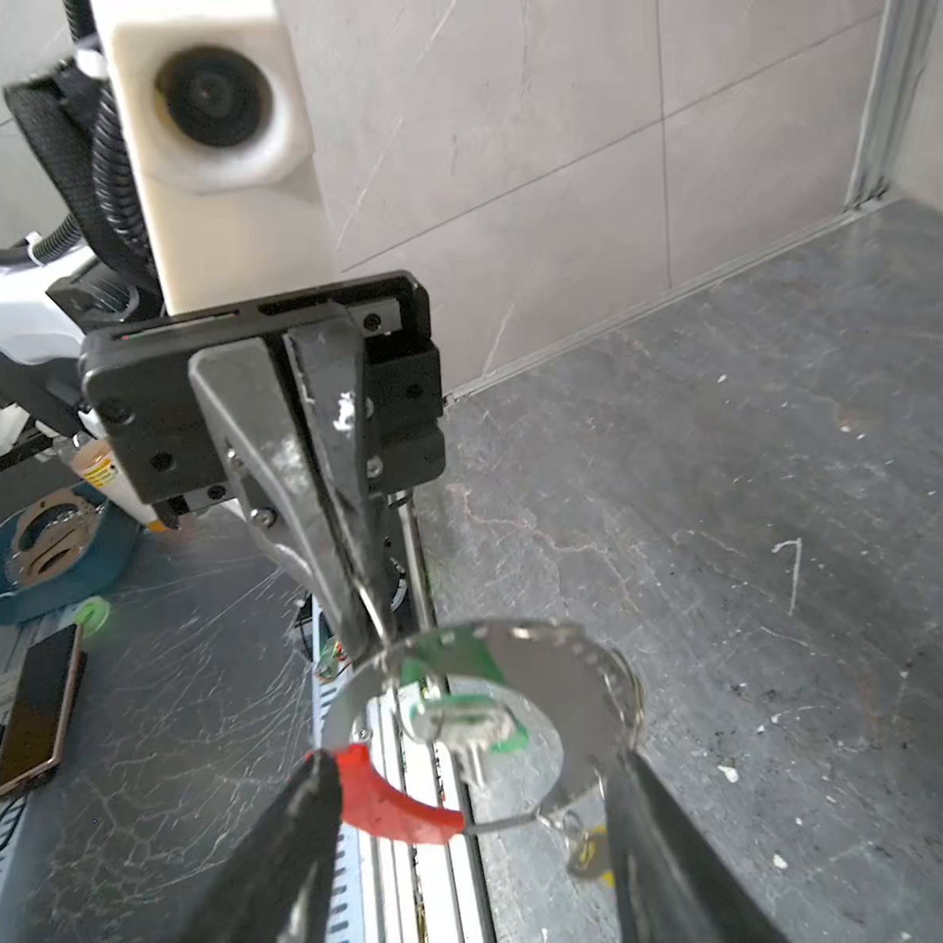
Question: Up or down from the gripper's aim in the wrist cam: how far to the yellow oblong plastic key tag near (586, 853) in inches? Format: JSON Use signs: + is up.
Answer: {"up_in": -11.7}

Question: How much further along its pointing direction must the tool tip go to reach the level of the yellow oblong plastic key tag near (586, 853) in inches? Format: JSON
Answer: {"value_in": 6.0}

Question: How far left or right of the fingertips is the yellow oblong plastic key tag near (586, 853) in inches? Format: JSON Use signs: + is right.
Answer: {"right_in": 3.2}

